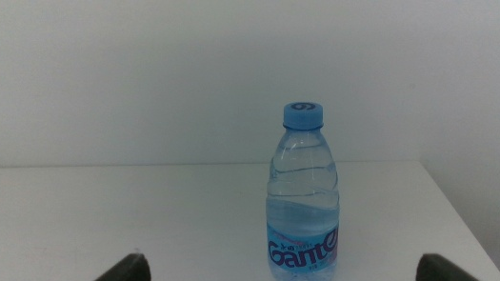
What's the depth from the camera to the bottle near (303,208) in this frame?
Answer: About 357 mm
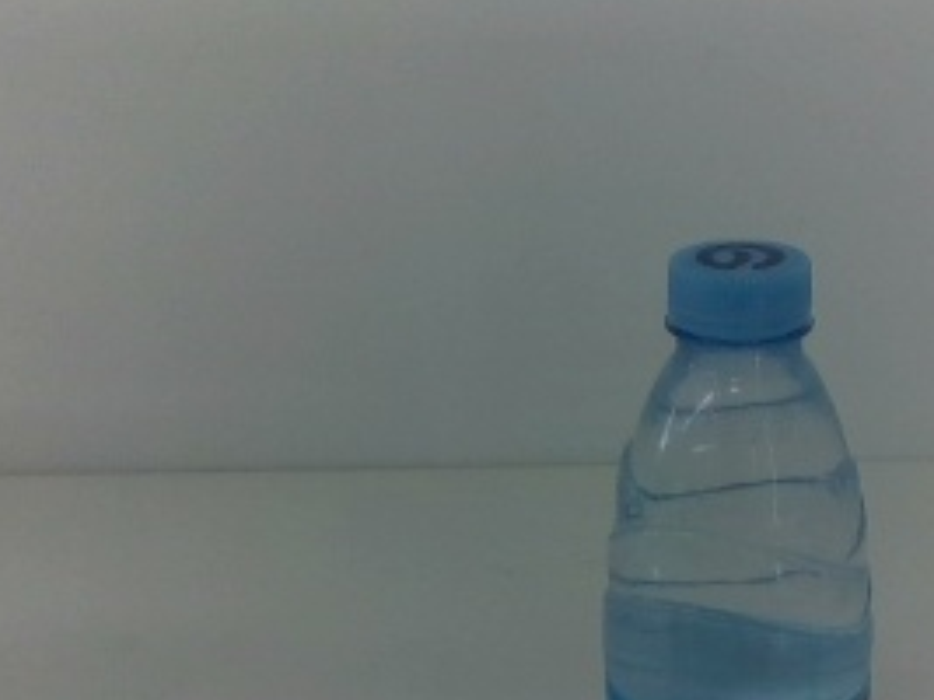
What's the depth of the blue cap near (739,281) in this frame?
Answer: About 336 mm
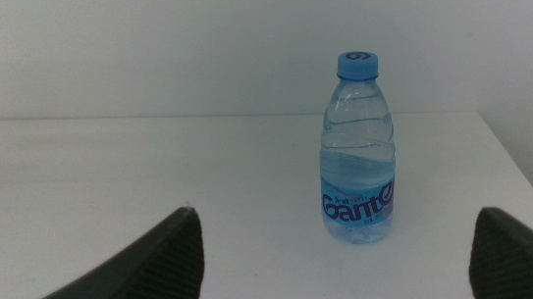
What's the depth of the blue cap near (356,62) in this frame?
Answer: About 335 mm
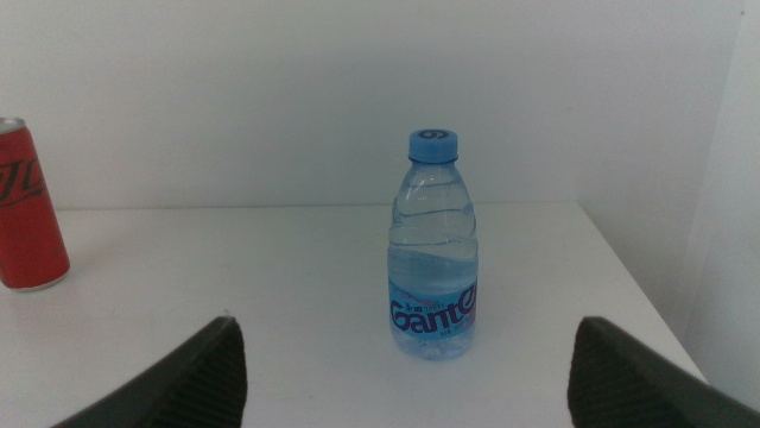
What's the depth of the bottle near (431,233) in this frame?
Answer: About 354 mm
